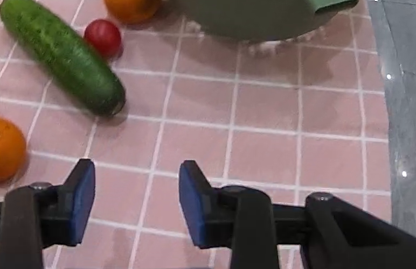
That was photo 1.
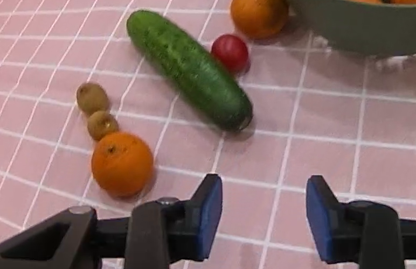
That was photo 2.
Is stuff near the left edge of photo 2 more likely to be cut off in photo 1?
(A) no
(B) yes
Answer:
(B)
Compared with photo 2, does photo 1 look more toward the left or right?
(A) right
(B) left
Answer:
(A)
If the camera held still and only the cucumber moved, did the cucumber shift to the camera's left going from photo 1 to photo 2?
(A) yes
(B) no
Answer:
(B)
